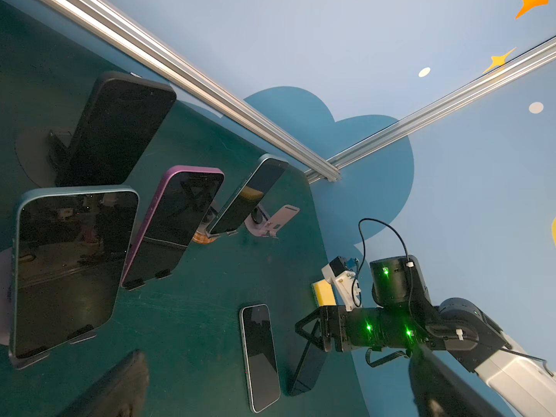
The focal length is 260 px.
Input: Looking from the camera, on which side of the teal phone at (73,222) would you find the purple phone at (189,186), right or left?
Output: right
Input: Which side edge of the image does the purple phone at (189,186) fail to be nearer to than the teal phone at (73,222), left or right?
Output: left
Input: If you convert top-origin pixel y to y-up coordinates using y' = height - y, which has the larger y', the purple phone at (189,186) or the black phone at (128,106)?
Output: the black phone
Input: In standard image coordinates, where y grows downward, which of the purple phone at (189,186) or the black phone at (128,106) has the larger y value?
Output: the purple phone
